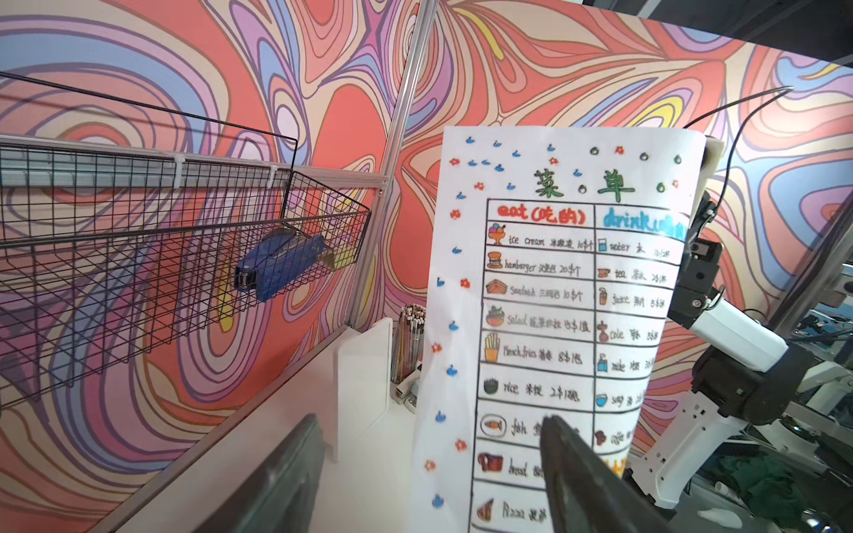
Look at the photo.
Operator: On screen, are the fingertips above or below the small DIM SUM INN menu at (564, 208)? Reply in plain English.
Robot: In the photo, the fingertips are below the small DIM SUM INN menu at (564, 208).
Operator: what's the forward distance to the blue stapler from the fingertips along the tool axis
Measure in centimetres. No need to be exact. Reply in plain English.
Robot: The forward distance from the fingertips along the gripper's axis to the blue stapler is 26 cm.
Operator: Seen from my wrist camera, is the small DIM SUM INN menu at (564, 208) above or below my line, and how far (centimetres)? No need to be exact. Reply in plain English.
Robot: On the wrist cam picture, the small DIM SUM INN menu is away from where the fingers aim, vertically, by 3 cm up.
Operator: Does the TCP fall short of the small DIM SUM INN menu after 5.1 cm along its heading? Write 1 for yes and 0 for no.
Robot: 1
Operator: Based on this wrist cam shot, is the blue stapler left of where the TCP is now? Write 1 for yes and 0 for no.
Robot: 1
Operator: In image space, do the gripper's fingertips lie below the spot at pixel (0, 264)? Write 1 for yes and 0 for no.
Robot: 1.
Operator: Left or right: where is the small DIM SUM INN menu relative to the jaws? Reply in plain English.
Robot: From the hand's current position, the small DIM SUM INN menu is to the right.
